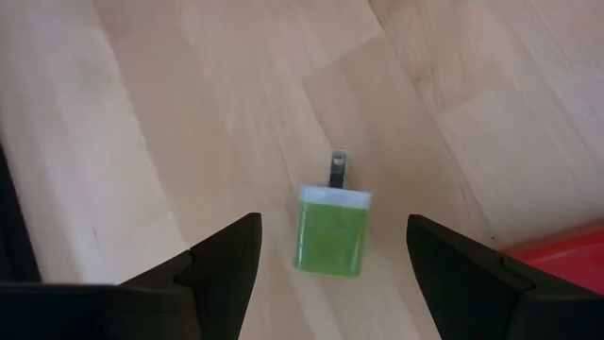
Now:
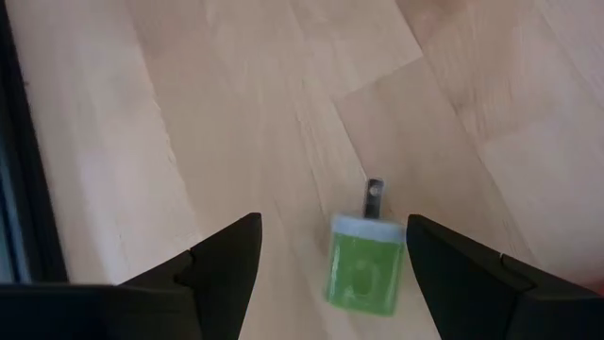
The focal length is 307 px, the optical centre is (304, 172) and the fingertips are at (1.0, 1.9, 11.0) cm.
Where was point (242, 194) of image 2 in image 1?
[213, 176]
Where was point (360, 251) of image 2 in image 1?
[327, 218]
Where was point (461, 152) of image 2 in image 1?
[420, 123]
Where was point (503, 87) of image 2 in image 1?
[458, 61]
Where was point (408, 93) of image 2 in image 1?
[370, 69]
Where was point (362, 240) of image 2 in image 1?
[329, 207]
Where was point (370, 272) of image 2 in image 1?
[336, 237]
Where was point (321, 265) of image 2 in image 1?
[290, 234]
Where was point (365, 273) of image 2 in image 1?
[332, 238]
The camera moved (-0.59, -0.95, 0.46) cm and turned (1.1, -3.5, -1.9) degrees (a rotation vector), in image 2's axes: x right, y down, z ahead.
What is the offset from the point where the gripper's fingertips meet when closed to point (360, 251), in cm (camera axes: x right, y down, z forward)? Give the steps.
In image 1: (327, 218)
Lens distortion: small
Corrected for the turn = (327, 218) rotated by (-1.1, 3.5, 1.9) degrees = (344, 225)
Shift in y = 225 - 251 = -26 px
Pixels from centre = 225 - 172 = 53 px
Depth = (focal length * move down - pixels from centre * move ahead) / shift = (307 * (-0.95) - 53 * 0.46) / (-26) = (-291.65 - 24.38) / (-26) = -316.03 / (-26) = 12.2 cm
Right of the camera = (x - centre x) * depth / focal length = (360 - 304) * 12.2 / 307 = 2.2 cm
Down from the camera = (y - centre y) * depth / focal length = (251 - 172) * 12.2 / 307 = 3.1 cm
From the fingertips = (right, down, depth) - fingertips = (2.2, 3.1, 12.2) - (1.0, 1.9, 11.0) = (1.2, 1.2, 1.2) cm
Between the fingers? maybe
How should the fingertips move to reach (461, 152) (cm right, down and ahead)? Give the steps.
In image 1: (420, 123)
Lens distortion: small
Corrected for the turn = (420, 123) rotated by (-1.1, 3.5, 1.9) degrees = (443, 132)
Shift in y = 132 - 152 = -20 px
Pixels from centre = 132 - 172 = -40 px
Depth = (focal length * move down - pixels from centre * move ahead) / shift = (307 * (-0.95) - (-40) * 0.46) / (-20) = (-291.65 - (-18.4)) / (-20) = -273.25 / (-20) = 13.7 cm
Right of the camera = (x - centre x) * depth / focal length = (461 - 304) * 13.7 / 307 = 7.0 cm
Down from the camera = (y - centre y) * depth / focal length = (152 - 172) * 13.7 / 307 = -0.9 cm
From the fingertips = (right, down, depth) - fingertips = (7.0, -0.9, 13.7) - (1.0, 1.9, 11.0) = (6.0, -2.8, 2.7) cm
Between the fingers? no
